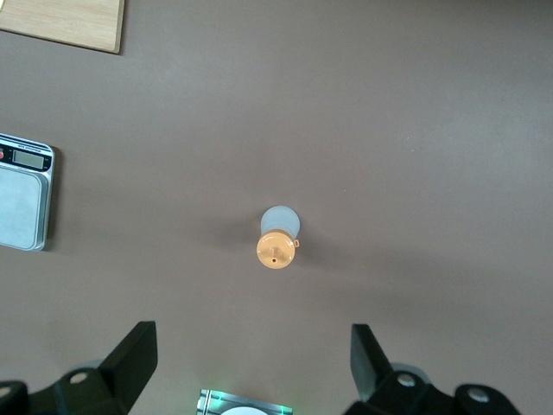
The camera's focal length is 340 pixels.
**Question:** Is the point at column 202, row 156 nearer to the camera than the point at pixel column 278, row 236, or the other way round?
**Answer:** The point at pixel column 278, row 236.

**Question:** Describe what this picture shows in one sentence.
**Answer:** A plain grey-brown surface is seen from above with a small light blue container with an orange top near the middle, part of a digital scale at the left, a piece of light wood in the top left corner, and black gripper parts at the bottom.

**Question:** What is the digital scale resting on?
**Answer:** The scale is on the grey-brown surface.

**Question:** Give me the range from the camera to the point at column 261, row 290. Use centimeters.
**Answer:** 64 cm.

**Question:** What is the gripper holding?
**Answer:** Nothing, it's empty.

